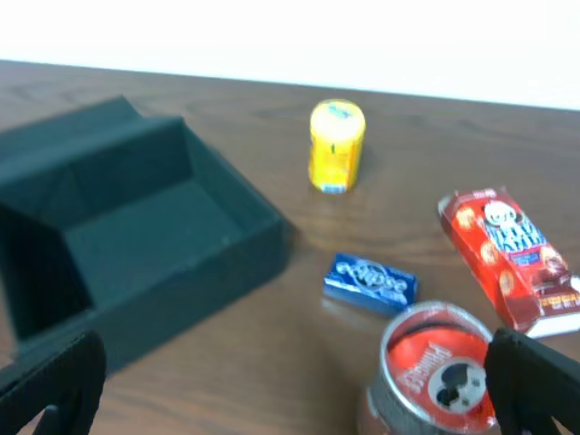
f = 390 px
<question>Distance of the surface at x=291, y=277 from camera < 22 cm?</question>
<answer>no</answer>
<question>Distance from the surface at x=326, y=343 to the surface at x=203, y=372? In centimeters, please. Round it.</question>
<answer>10 cm</answer>
<question>I'm trying to figure out how much farther back the surface at x=162, y=318 is than the surface at x=525, y=389. Any idea? In centimeters, please. Round it.</question>
<answer>21 cm</answer>
